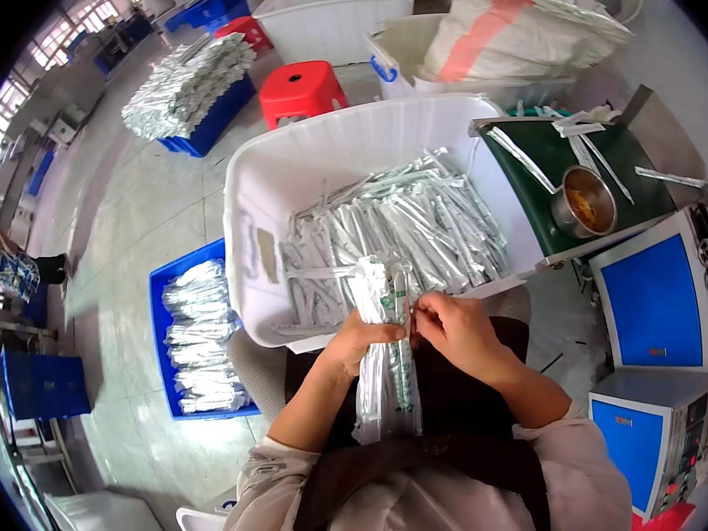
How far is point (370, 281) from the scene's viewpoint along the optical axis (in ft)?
0.917

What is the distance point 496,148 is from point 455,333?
444mm

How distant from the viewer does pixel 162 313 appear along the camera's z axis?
785 mm

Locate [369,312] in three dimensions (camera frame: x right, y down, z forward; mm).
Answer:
(17, 51, 289)

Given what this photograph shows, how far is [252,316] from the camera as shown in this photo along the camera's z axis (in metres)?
0.523

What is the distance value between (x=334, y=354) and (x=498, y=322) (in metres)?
0.322

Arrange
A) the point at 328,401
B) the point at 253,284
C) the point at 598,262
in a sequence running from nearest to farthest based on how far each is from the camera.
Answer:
1. the point at 328,401
2. the point at 253,284
3. the point at 598,262

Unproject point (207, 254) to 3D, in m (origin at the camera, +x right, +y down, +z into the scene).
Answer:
(-0.484, -0.041, 0.808)

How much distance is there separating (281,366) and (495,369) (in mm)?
374

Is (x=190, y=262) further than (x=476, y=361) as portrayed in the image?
Yes

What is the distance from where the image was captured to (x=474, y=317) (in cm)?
24.4

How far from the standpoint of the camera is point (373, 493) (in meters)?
0.171

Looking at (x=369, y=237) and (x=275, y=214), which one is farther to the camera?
(x=275, y=214)

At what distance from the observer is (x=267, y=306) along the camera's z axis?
0.614 m

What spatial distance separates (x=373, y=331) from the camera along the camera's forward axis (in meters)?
0.273

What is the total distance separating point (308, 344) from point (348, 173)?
56.4 centimetres

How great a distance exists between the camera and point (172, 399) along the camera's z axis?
0.679 metres

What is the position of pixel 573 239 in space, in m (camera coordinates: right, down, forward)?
(0.410, -0.057, 0.388)

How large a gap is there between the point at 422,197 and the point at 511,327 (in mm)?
427

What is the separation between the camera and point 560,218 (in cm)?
39.3

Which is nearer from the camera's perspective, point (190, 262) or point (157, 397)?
point (190, 262)

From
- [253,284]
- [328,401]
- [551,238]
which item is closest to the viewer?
[328,401]

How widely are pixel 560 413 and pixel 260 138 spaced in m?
0.763
